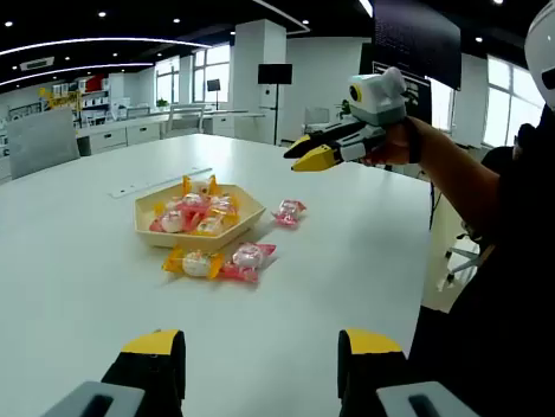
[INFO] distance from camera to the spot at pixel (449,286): 138 cm
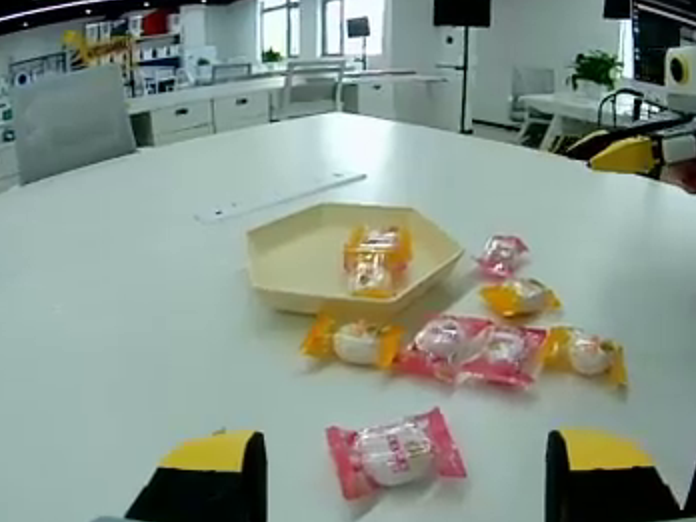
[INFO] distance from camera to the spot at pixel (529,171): 73 cm
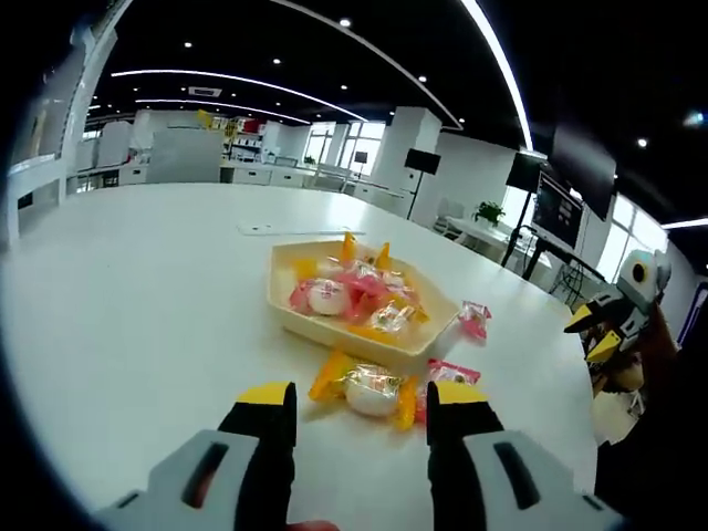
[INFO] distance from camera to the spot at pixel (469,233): 207 cm
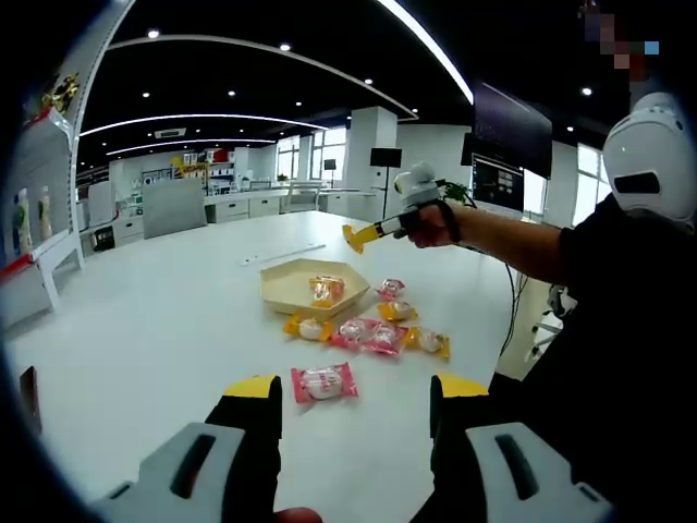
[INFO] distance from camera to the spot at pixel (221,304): 36 cm
